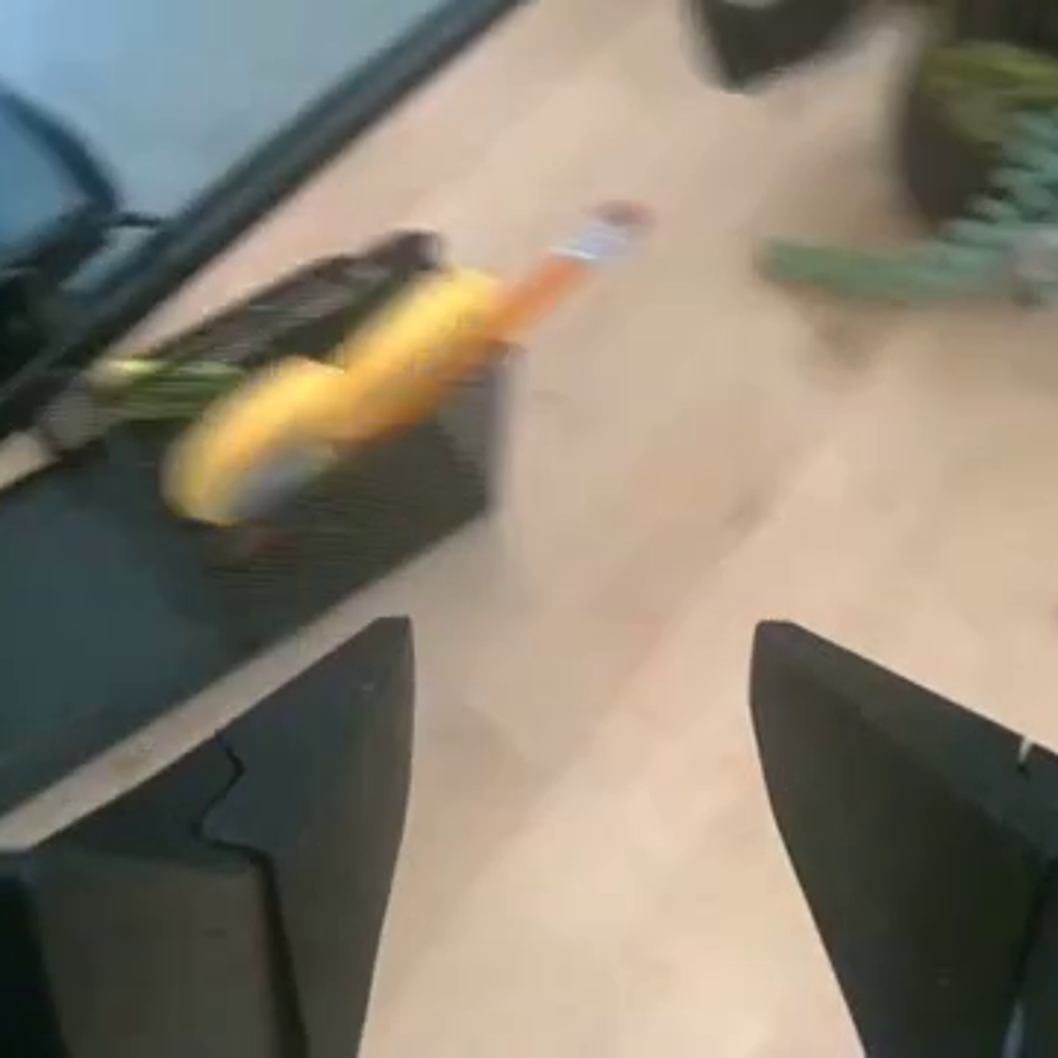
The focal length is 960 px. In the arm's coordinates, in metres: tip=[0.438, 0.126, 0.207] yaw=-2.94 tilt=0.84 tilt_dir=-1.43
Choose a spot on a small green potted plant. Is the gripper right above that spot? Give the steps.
Small green potted plant: pixel (1030, 163)
Spot straight below the gripper: (476, 897)
Gap right in the image ≈ 0.197 m
Gap up in the image ≈ 0.246 m
Image right, in the arm's axes = (cos(yaw), sin(yaw)) = (cos(-2.94), sin(-2.94)) = (-0.980, -0.200)
Image up, in the arm's axes = (-sin(yaw), cos(yaw)) = (0.200, -0.980)
Move = gap right · image right + gap up · image up = 0.197 · (-0.980, -0.200) + 0.246 · (0.200, -0.980) = (-0.144, -0.280) m
Goal = tip + move = (0.438, 0.126) + (-0.144, -0.280) = (0.294, -0.154) m
Length of the move = √((-0.144)² + (-0.280)²) = 0.315 m
Lined up (within 0.02 m)? 0.315 ≥ 0.02, so no
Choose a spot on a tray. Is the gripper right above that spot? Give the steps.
Tray: pixel (74, 601)
Spot straight below the gripper: (476, 897)
Gap right in the image ≈ -0.139 m
Gap up in the image ≈ 0.093 m
Image right, in the arm's axes = (cos(yaw), sin(yaw)) = (cos(-2.94), sin(-2.94)) = (-0.980, -0.200)
Image up, in the arm's axes = (-sin(yaw), cos(yaw)) = (0.200, -0.980)
Move = gap right · image right + gap up · image up = -0.139 · (-0.980, -0.200) + 0.093 · (0.200, -0.980) = (0.155, -0.063) m
Goal = tip + move = (0.438, 0.126) + (0.155, -0.063) = (0.593, 0.063) m
Length of the move = √(0.155² + (-0.063)²) = 0.167 m
Lined up (within 0.02 m)? 0.167 ≥ 0.02, so no
